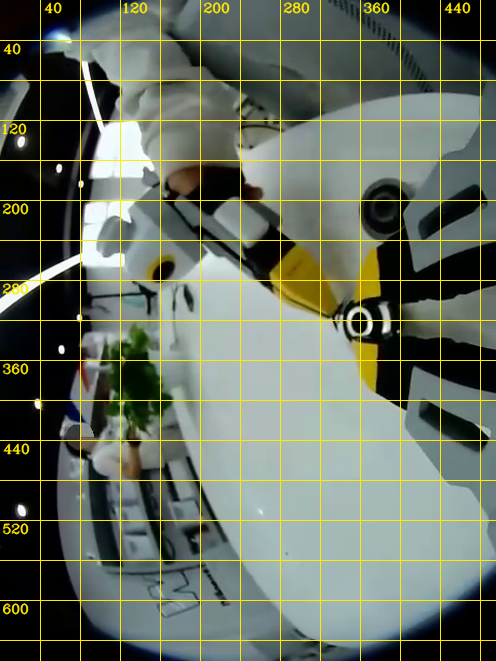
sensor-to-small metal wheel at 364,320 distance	0.124 meters
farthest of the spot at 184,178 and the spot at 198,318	The spot at 198,318
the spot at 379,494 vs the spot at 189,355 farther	The spot at 189,355
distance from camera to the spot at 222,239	0.142 meters
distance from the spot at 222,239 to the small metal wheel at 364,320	0.107 meters
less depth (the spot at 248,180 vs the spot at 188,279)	The spot at 248,180
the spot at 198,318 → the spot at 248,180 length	0.351 meters
